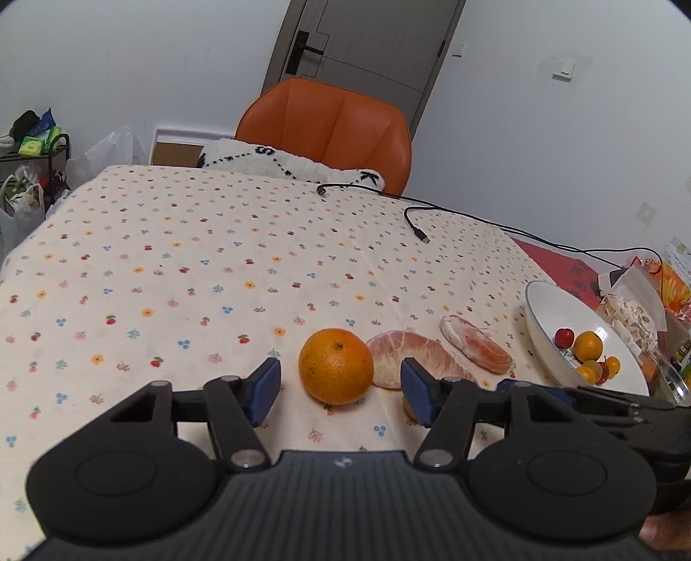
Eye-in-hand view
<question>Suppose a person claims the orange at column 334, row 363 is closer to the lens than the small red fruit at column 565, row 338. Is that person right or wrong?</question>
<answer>right</answer>
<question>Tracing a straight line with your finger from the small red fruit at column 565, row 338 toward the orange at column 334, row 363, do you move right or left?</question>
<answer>left</answer>
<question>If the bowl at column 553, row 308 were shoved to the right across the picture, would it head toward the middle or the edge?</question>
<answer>the edge</answer>
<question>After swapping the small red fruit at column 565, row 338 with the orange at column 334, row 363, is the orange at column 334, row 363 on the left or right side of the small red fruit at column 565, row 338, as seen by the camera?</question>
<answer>right</answer>
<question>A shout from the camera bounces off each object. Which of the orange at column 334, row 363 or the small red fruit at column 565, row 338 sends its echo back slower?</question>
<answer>the small red fruit</answer>
